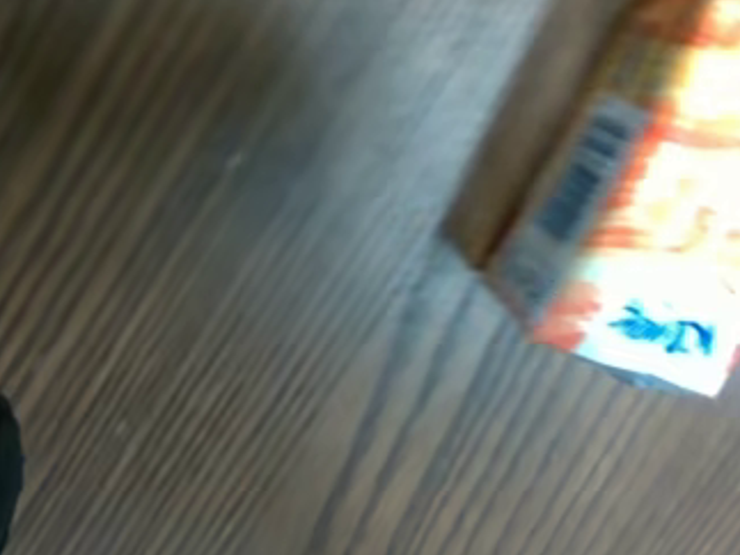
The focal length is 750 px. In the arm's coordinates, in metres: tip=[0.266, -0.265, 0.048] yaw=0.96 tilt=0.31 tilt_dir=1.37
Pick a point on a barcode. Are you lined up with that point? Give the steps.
Barcode: at (594, 168)
Where the gripper would land: (303, 249)
Error right in the picture ~ 0.053 m
Error up in the picture ~ 0.017 m
Picture right, in the arm's axes = (cos(yaw), sin(yaw)) = (cos(0.96), sin(0.96)) = (0.574, 0.819)
Picture up, in the arm's axes = (-sin(yaw), cos(yaw)) = (-0.819, 0.574)
Move = error right * picture right + error up * picture up = 0.053 * (0.574, 0.819) + 0.017 * (-0.819, 0.574) = (0.016, 0.053) m
Target = tip + move = (0.266, -0.265) + (0.016, 0.053) = (0.282, -0.212) m
Distance to move = sqrt(0.016**2 + 0.053**2) = 0.055 m
Lined up (within 0.02 m)? 0.055 >= 0.02, so no
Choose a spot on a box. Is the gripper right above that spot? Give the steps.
Box: at (725, 115)
Where the gripper would land: (303, 249)
Error right in the picture ~ 0.072 m
Error up in the picture ~ 0.030 m
Picture right, in the arm's axes = (cos(yaw), sin(yaw)) = (cos(0.96), sin(0.96)) = (0.574, 0.819)
Picture up, in the arm's axes = (-sin(yaw), cos(yaw)) = (-0.819, 0.574)
Move = error right * picture right + error up * picture up = 0.072 * (0.574, 0.819) + 0.030 * (-0.819, 0.574) = (0.017, 0.076) m
Target = tip + move = (0.266, -0.265) + (0.017, 0.076) = (0.283, -0.189) m
Distance to move = sqrt(0.017**2 + 0.076**2) = 0.078 m
Lined up (within 0.02 m)? 0.078 >= 0.02, so no
